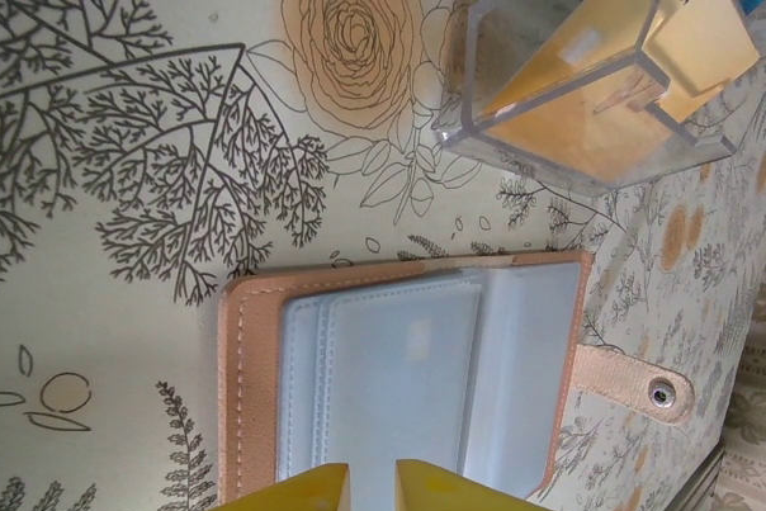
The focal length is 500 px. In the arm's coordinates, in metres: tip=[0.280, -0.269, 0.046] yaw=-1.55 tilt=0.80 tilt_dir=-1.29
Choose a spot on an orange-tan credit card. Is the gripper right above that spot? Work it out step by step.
Orange-tan credit card: at (576, 102)
Where the gripper would land: (305, 444)
Gap right in the picture: about 0.076 m
Gap up in the picture: about 0.073 m
Picture right, in the arm's axes = (cos(yaw), sin(yaw)) = (cos(-1.55), sin(-1.55)) = (0.021, -1.000)
Picture up, in the arm's axes = (-sin(yaw), cos(yaw)) = (1.000, 0.021)
Move = gap right * picture right + gap up * picture up = 0.076 * (0.021, -1.000) + 0.073 * (1.000, 0.021) = (0.075, -0.074) m
Target = tip + move = (0.280, -0.269) + (0.075, -0.074) = (0.355, -0.343) m
Distance to move = sqrt(0.075^2 + (-0.074)^2) = 0.105 m
Lined up (within 0.02 m)? 0.105 >= 0.02, so no
